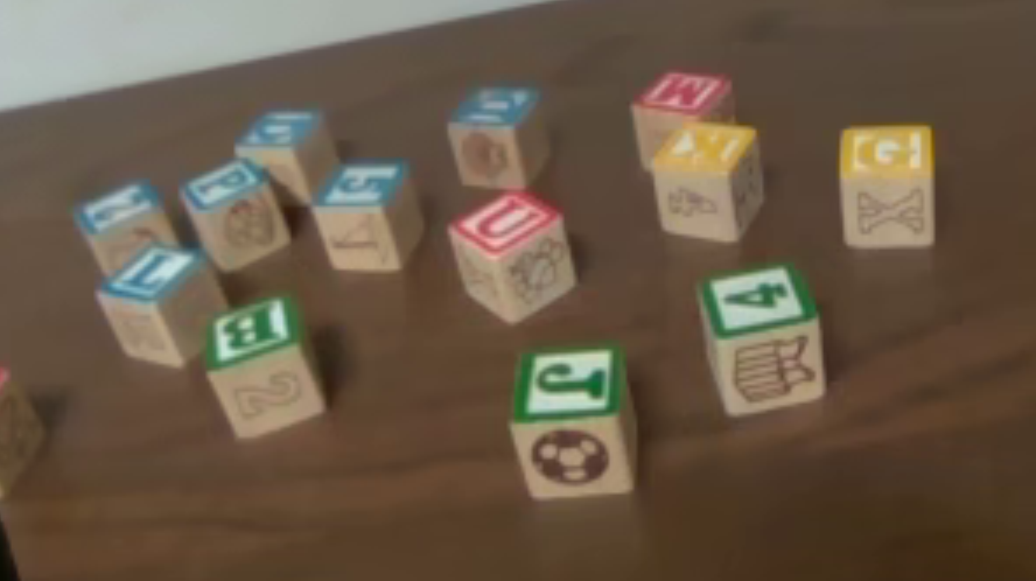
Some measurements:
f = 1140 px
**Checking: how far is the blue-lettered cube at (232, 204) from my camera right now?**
442 millimetres.

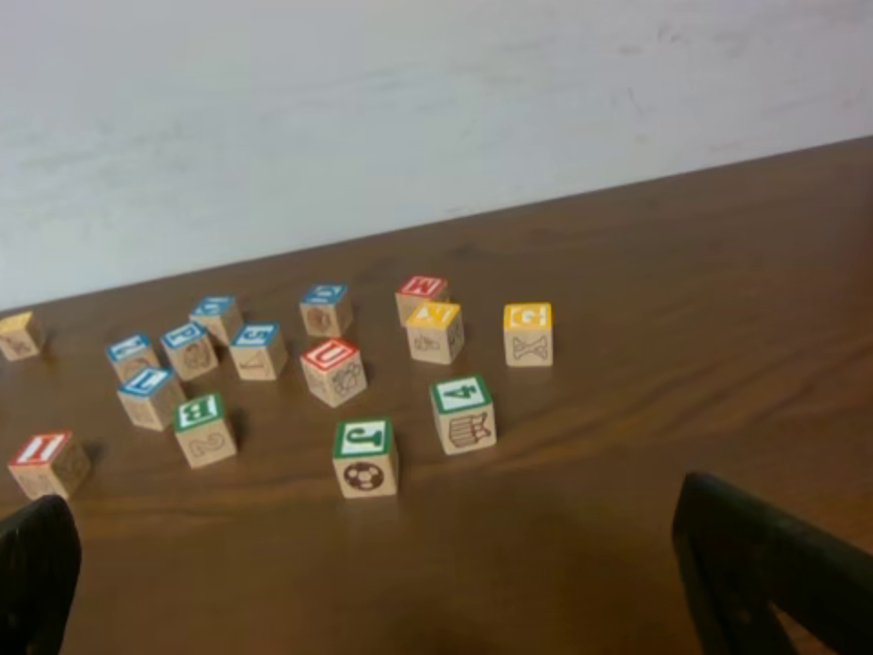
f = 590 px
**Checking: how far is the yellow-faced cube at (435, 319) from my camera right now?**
402 millimetres.

